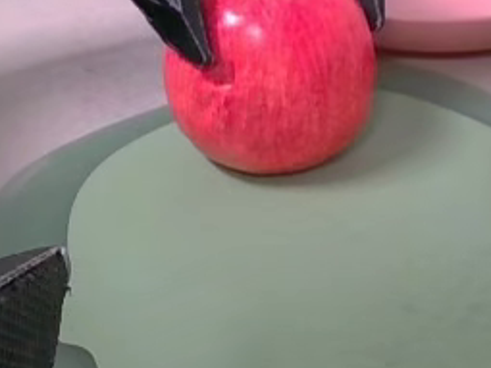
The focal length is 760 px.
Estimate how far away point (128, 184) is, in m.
0.288
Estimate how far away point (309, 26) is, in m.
0.246
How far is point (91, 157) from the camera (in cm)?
31.0
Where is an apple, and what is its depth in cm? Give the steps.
Position in the image: (282, 103)
Edges: (164, 65), (376, 65)
Apparent size = 376 - 164 = 212 px
Actual size ≈ 7.4 cm
Depth = focal length * actual size / apparent size = 760 * 7.4 / 212 = 26.5 cm
